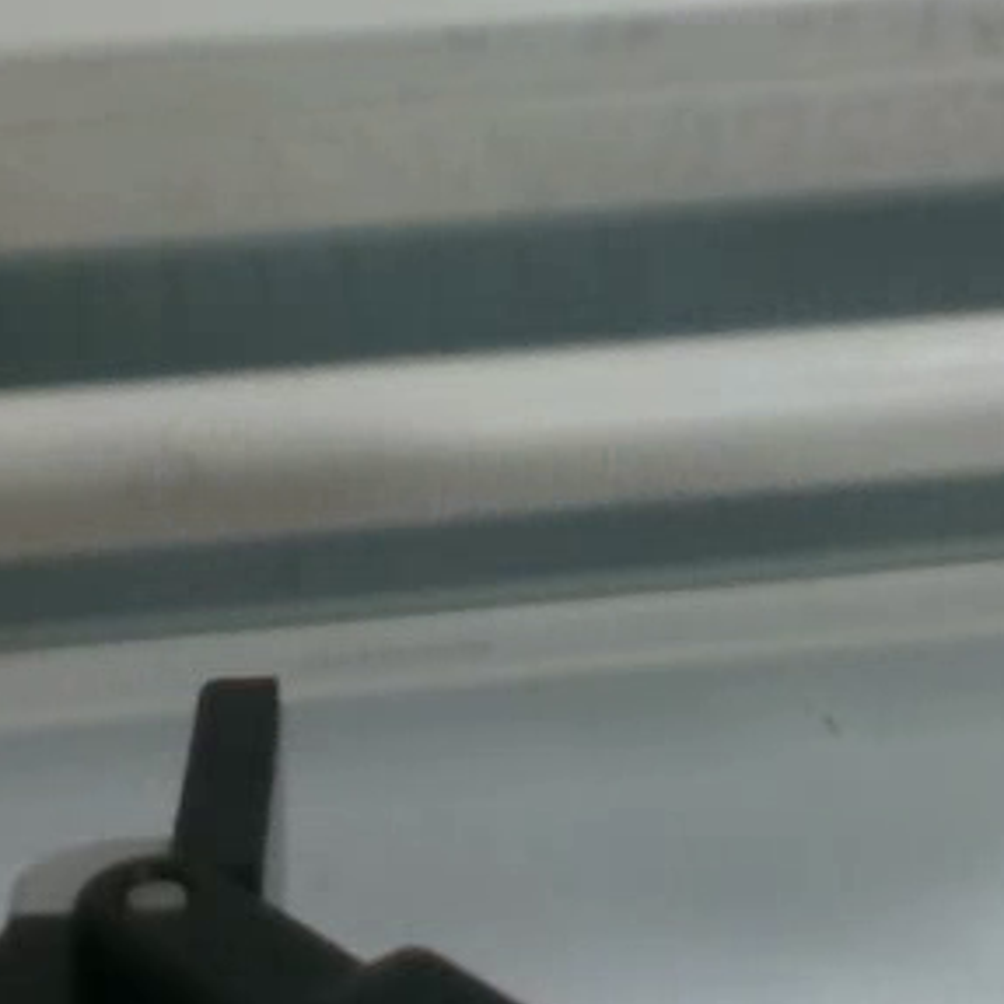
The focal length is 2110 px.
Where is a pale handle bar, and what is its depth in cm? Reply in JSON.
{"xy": [386, 442], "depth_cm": 27.4}
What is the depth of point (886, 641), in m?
0.549
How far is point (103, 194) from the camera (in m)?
0.301
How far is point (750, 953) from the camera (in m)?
0.527
